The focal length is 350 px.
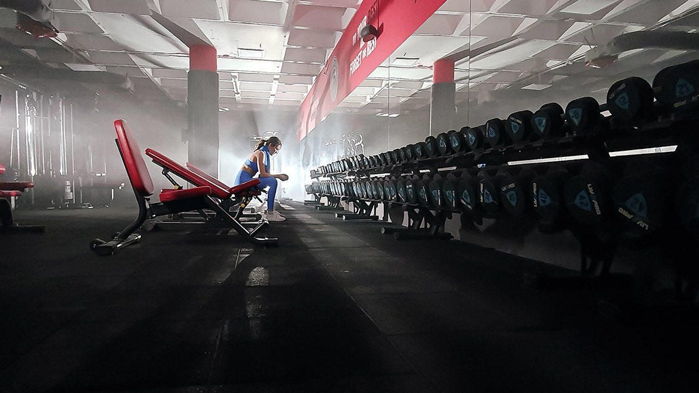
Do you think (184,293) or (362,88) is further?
(362,88)

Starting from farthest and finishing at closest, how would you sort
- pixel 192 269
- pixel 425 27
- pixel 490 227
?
pixel 425 27, pixel 490 227, pixel 192 269

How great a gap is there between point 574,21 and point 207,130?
5.73 m

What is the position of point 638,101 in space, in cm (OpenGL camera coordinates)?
(107, 36, -146)

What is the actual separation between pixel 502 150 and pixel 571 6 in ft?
12.1

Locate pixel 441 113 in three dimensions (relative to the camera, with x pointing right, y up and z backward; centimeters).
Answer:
(137, 128, -563)

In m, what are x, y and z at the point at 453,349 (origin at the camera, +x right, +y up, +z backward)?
(0.30, -0.45, -1.09)

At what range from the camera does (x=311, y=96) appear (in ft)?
27.5

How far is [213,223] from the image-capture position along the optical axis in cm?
355

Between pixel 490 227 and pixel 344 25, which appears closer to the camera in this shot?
pixel 490 227

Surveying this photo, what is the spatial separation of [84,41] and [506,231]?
6992 mm

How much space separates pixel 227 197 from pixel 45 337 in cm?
165

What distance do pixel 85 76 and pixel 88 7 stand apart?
9.30 feet

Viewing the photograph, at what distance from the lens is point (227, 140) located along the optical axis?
11950 mm

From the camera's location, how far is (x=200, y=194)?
2312mm

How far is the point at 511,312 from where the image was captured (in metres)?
1.43

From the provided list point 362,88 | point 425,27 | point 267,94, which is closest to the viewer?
point 425,27

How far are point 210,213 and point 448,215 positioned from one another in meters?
2.17

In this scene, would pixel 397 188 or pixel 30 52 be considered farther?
pixel 30 52

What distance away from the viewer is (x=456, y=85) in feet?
21.3

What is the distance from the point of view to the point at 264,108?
459 inches

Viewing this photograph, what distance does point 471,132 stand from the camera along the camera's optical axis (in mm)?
2427

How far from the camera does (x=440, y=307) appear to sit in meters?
1.45
